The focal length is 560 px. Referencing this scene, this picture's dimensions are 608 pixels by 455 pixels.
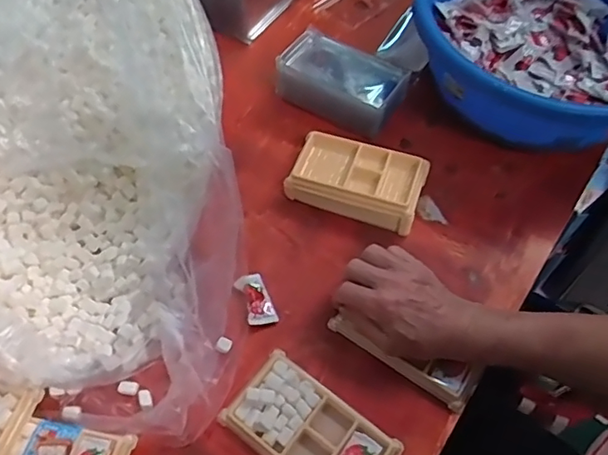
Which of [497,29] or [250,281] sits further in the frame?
[497,29]

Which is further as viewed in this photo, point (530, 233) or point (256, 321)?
point (530, 233)

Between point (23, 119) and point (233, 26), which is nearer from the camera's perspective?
point (23, 119)

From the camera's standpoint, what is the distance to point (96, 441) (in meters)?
0.445

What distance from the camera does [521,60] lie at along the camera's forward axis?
70.9cm

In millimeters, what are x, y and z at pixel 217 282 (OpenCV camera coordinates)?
(-84, 53, 538)

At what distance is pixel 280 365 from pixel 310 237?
0.148 metres

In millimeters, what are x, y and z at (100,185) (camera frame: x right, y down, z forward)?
(-214, -44, 586)

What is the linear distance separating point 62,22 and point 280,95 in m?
0.258

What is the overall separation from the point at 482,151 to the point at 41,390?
523mm

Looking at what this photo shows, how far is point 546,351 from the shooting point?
473mm

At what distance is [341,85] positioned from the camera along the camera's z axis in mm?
737

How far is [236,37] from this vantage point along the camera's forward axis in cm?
76.7

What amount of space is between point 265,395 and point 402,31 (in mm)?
428

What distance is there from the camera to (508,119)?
22.90 inches

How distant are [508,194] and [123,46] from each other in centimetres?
44.2

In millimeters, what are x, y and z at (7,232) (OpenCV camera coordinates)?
(-288, 4, 541)

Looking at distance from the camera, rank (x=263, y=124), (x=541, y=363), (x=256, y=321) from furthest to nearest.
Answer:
1. (x=263, y=124)
2. (x=256, y=321)
3. (x=541, y=363)

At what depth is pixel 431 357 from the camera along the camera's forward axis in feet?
1.615

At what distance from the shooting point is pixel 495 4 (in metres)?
0.716

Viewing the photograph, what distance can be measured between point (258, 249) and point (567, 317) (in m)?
0.297

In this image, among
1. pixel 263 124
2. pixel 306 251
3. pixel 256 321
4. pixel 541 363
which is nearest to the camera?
pixel 541 363

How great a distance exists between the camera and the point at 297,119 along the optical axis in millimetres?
686
